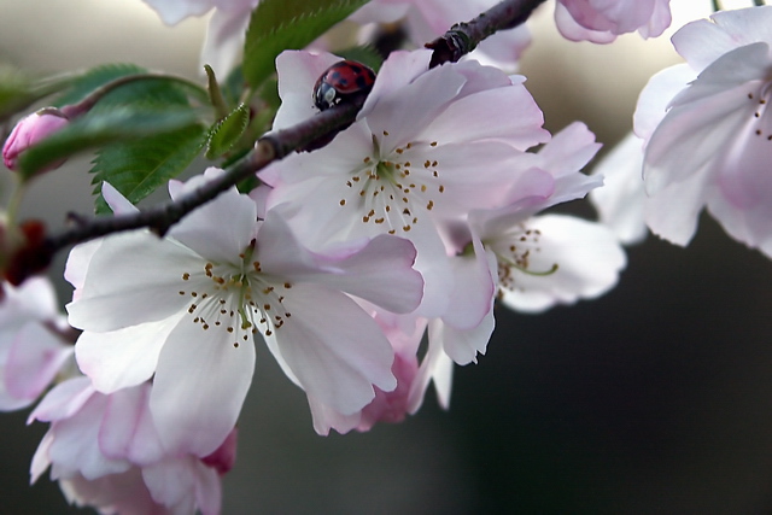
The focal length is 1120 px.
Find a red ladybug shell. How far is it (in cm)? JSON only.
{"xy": [341, 83], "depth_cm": 11.4}
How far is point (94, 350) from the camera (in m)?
0.131
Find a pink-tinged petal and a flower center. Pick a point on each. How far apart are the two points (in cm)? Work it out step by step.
Pink-tinged petal: at (346, 269), depth ≈ 12.0 cm
Flower center: at (237, 299), depth ≈ 13.8 cm
Offset across the image ≈ 1.5 cm
Depth offset = 13.8 - 12.0 = 1.8 cm
Straight-line distance = sqrt(offset across the image^2 + depth offset^2) = sqrt(1.5^2 + 1.8^2) = 2.3 cm
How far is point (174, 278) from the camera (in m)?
0.131
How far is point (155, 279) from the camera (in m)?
0.129
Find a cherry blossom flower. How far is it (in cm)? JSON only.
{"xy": [232, 304], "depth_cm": 13.9}
